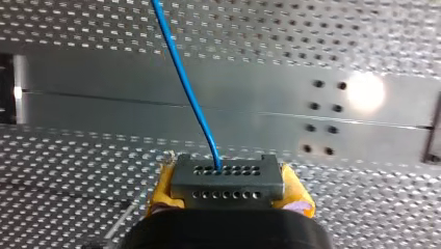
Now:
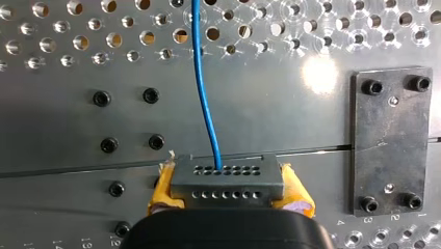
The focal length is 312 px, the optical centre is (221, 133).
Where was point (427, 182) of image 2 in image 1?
out of view
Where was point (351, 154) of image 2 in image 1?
[431, 131]
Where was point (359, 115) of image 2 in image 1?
[440, 112]
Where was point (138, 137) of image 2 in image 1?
[327, 105]
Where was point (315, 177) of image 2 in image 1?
[410, 140]
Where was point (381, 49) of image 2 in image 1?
out of view
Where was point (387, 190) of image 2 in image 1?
out of view
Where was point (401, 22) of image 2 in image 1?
out of view
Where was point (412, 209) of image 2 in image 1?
out of view
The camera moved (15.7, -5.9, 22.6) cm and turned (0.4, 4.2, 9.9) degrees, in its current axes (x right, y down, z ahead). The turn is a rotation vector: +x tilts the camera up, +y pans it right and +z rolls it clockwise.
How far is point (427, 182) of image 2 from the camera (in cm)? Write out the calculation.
Match in image 1: out of view, so can't triangulate
Depth by eye ~ 22.0 cm
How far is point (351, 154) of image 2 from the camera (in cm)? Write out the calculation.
Match in image 1: (431, 131)
Lens distortion: small
With the camera's turn undone = (431, 131) rotated by (-0.4, -4.2, -9.9) degrees = (396, 101)
Disparity in y = 101 - 154 = -53 px
Pixels from centre = 101 - 133 = -32 px
Depth = (focal length * move down - pixels from centre * move ahead) / disparity = (312 * (-5.9) - (-32) * 22.6) / (-53) = (-1840.8 - (-723.2)) / (-53) = -1117.6 / (-53) = 21.1 cm
